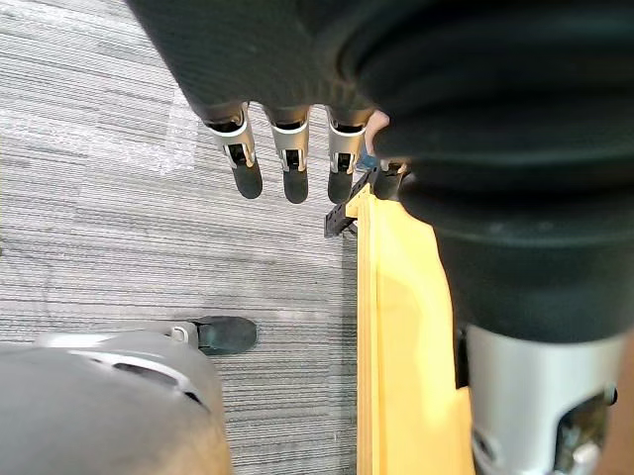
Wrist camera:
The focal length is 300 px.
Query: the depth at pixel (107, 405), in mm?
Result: 73 millimeters
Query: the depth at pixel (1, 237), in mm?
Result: 452 millimeters
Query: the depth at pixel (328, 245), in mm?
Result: 615 millimeters
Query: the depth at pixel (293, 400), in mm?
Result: 520 millimeters
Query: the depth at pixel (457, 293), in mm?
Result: 58 millimeters
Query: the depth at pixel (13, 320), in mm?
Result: 437 millimeters
